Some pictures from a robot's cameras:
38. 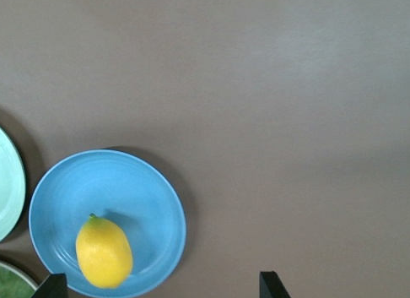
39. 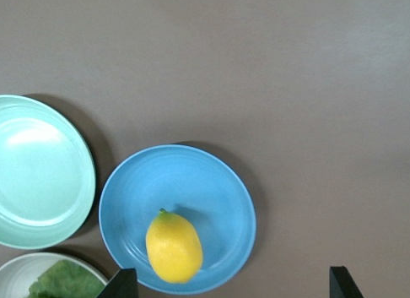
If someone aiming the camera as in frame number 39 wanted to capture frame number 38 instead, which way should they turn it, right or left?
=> right
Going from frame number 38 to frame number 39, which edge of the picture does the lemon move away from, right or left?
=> left
